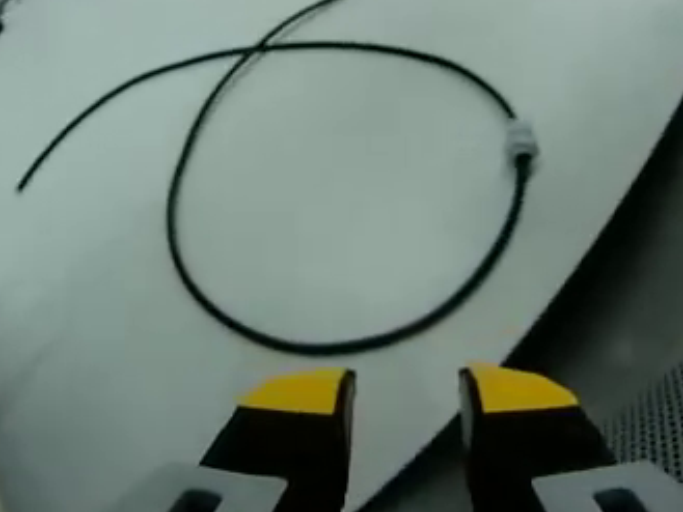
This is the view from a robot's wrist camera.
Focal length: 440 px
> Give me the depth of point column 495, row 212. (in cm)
Around 26.2cm.
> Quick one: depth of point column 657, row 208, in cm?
Around 24.2cm.
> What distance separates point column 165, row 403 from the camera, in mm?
Around 254mm.
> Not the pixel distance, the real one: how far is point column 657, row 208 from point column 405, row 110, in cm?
Around 19.9cm.
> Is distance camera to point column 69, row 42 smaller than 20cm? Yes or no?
No.
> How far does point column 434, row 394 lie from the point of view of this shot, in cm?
Around 22.5cm.
